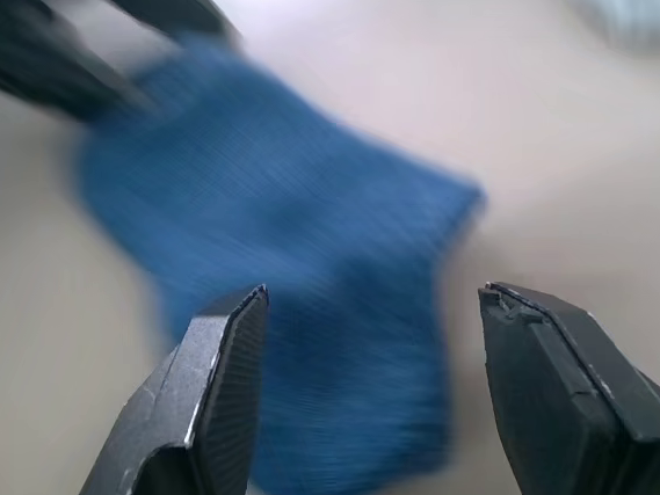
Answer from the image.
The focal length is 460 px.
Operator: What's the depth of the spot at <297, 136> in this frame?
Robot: about 15.0 centimeters
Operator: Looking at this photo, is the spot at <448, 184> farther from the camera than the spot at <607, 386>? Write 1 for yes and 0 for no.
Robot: 1
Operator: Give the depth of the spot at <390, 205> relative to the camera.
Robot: about 12.4 centimeters
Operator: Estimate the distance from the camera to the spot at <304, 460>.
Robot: about 9.3 centimeters
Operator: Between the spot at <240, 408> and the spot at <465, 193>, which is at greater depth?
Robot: the spot at <465, 193>
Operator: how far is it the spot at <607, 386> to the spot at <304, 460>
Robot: about 5.9 centimeters
